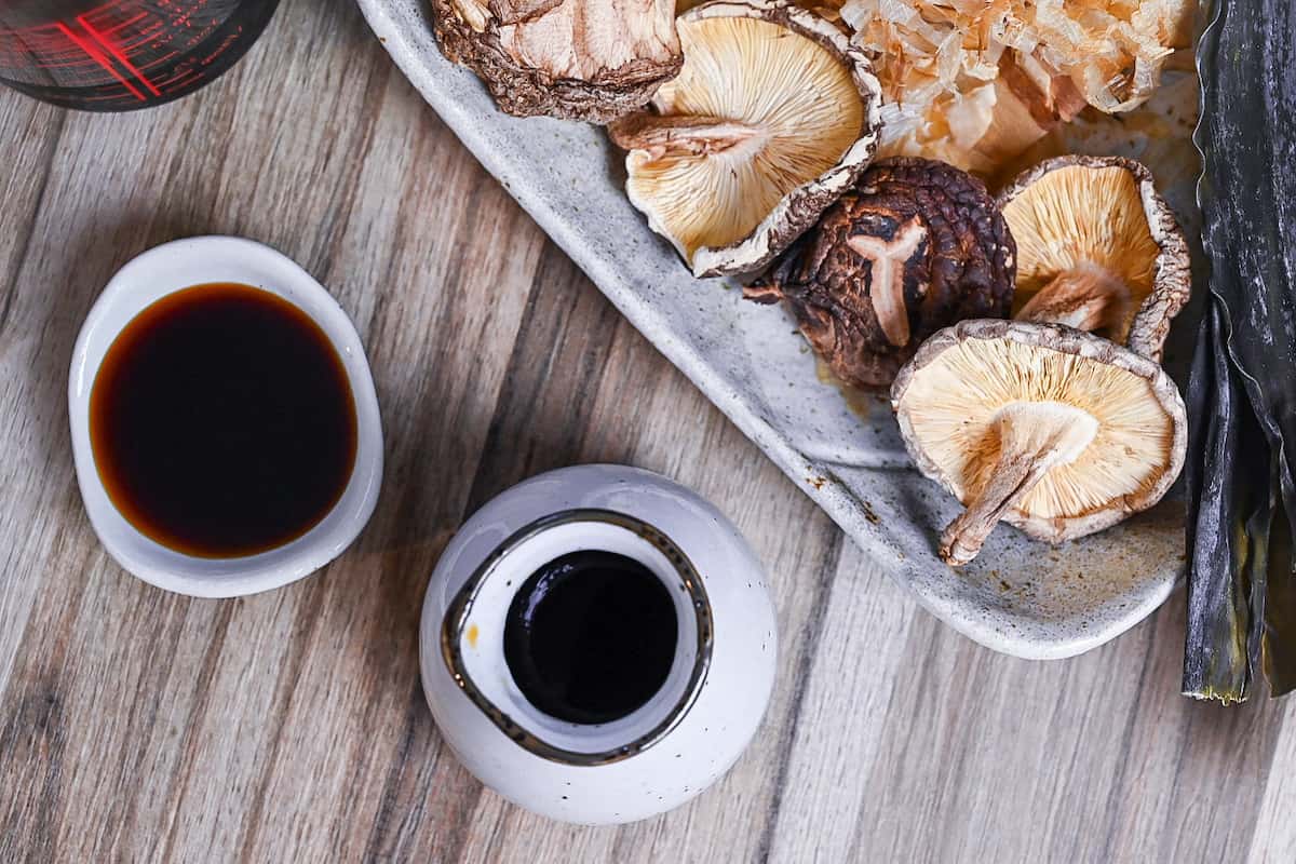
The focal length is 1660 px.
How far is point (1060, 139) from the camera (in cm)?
33.7
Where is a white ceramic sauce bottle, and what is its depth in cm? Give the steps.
Position in the image: (648, 732)
Opposite edges: (581, 820), (620, 468)
Size in the image = sqrt((620 - 581)^2 + (820 - 468)^2) = 354 px
Real size ≈ 6.1 cm
Distance from the camera = focal length * real size / size in the image = 1660 * 6.1 / 354 = 28.6 cm
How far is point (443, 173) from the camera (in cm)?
33.6
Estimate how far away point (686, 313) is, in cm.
32.6
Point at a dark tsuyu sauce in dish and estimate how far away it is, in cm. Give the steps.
Position in the image: (221, 422)
Opposite edges: (190, 287), (255, 552)
Size in the image = sqrt((255 - 190)^2 + (552 - 287)^2) = 273 px
Real size ≈ 5.2 cm
Distance from the camera = focal length * real size / size in the image = 1660 * 5.2 / 273 = 31.6 cm
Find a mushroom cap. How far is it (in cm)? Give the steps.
Position in the image: (1042, 375)
Opposite edges: (896, 380), (1182, 457)
Size in the image = sqrt((1182 - 896)^2 + (457 - 380)^2) = 296 px
Real size ≈ 5.5 cm
Distance from the camera = focal length * real size / size in the image = 1660 * 5.5 / 296 = 30.8 cm
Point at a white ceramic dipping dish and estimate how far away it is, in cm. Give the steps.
Position in the image: (342, 337)
Opposite edges: (189, 239), (254, 591)
Size in the image = sqrt((254 - 189)^2 + (591 - 239)^2) = 358 px
Real size ≈ 6.7 cm
Distance from the camera = focal length * real size / size in the image = 1660 * 6.7 / 358 = 31.1 cm
